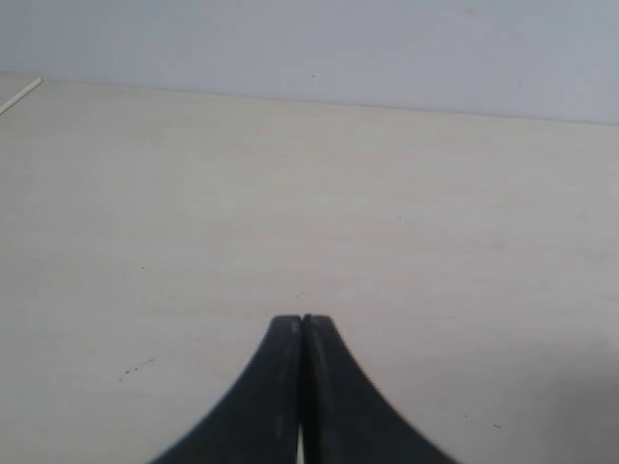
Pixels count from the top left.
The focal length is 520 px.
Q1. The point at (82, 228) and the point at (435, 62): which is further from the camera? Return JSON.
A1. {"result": "point at (435, 62)"}

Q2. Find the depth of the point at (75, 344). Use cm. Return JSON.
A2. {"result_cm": 33.4}

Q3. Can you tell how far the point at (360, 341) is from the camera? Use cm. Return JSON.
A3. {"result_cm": 35.1}

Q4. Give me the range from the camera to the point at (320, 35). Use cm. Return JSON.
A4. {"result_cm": 61.3}

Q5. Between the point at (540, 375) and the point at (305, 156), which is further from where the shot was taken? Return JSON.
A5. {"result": "point at (305, 156)"}

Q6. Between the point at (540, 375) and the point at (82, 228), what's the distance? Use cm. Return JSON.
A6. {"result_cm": 35.6}

